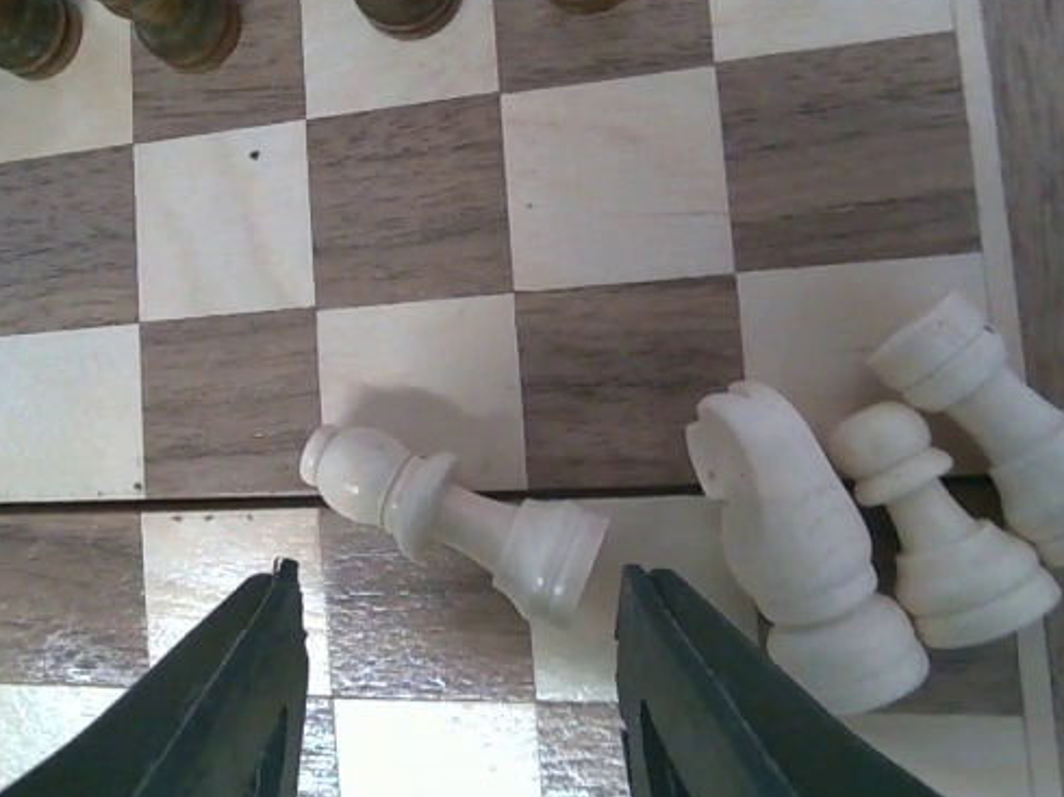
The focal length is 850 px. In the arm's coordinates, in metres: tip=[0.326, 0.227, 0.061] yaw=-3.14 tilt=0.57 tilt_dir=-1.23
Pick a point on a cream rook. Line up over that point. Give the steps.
Cream rook: at (1012, 424)
Where the gripper would land: (486, 582)
Error right in the picture ≈ 0.062 m
Error up in the picture ≈ 0.021 m
Picture right, in the arm's axes = (cos(yaw), sin(yaw)) = (cos(-3.14), sin(-3.14)) = (-1.000, -0.002)
Picture up, in the arm's axes = (-sin(yaw), cos(yaw)) = (0.002, -1.000)
Move = error right × picture right + error up × picture up = 0.062 × (-1.000, -0.002) + 0.021 × (0.002, -1.000) = (-0.062, -0.021) m
New position = tip + move = (0.326, 0.227) + (-0.062, -0.021) = (0.264, 0.206) m
Length of the move = √((-0.062)² + (-0.021)²) = 0.065 m
Already lined up (within 0.02 m)? 0.065 ≥ 0.02, so no
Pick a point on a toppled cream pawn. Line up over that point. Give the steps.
Toppled cream pawn: at (446, 511)
Where the gripper would land: (486, 582)
Error right in the picture ≈ -0.006 m
Error up in the picture ≈ 0.009 m
Picture right, in the arm's axes = (cos(yaw), sin(yaw)) = (cos(-3.14), sin(-3.14)) = (-1.000, -0.002)
Picture up, in the arm's axes = (-sin(yaw), cos(yaw)) = (0.002, -1.000)
Move = error right × picture right + error up × picture up = -0.006 × (-1.000, -0.002) + 0.009 × (0.002, -1.000) = (0.006, -0.009) m
New position = tip + move = (0.326, 0.227) + (0.006, -0.009) = (0.332, 0.218) m
Length of the move = √(0.006² + (-0.009)²) = 0.011 m
Already lined up (within 0.02 m)? 0.011 < 0.02, so yes
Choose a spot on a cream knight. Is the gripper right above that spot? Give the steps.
Cream knight: at (793, 535)
Where the gripper would land: (486, 582)
Error right in the picture ≈ 0.037 m
Error up in the picture ≈ 0.008 m
Picture right, in the arm's axes = (cos(yaw), sin(yaw)) = (cos(-3.14), sin(-3.14)) = (-1.000, -0.002)
Picture up, in the arm's axes = (-sin(yaw), cos(yaw)) = (0.002, -1.000)
Move = error right × picture right + error up × picture up = 0.037 × (-1.000, -0.002) + 0.008 × (0.002, -1.000) = (-0.037, -0.008) m
New position = tip + move = (0.326, 0.227) + (-0.037, -0.008) = (0.289, 0.219) m
Length of the move = √((-0.037)² + (-0.008)²) = 0.038 m
Lined up (within 0.02 m)? 0.038 ≥ 0.02, so no
